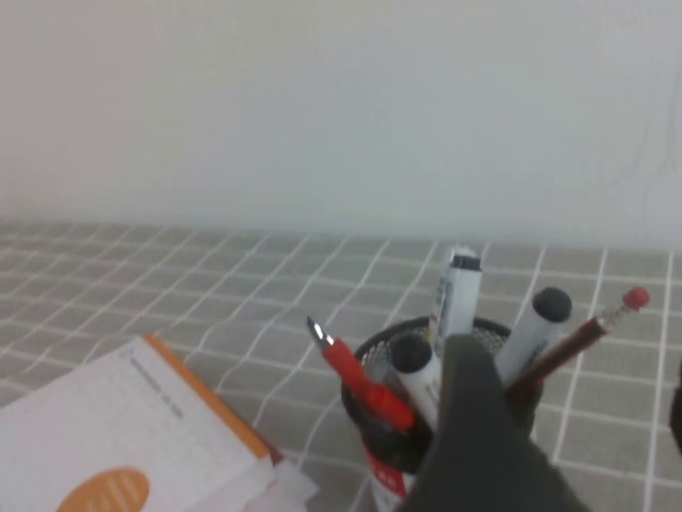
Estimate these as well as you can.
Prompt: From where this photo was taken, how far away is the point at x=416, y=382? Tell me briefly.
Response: Maybe 0.238 m.

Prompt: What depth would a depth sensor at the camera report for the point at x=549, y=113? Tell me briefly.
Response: 0.525 m or so.

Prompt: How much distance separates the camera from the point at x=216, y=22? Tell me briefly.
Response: I'd say 0.614 m.

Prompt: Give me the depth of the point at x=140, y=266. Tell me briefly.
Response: Maybe 0.699 m.

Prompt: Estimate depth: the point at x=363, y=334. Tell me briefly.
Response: 0.505 m.

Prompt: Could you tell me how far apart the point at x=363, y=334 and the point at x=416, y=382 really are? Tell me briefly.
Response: ~0.268 m

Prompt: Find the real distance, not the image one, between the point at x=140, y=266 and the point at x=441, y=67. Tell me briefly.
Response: Estimated: 0.377 m.

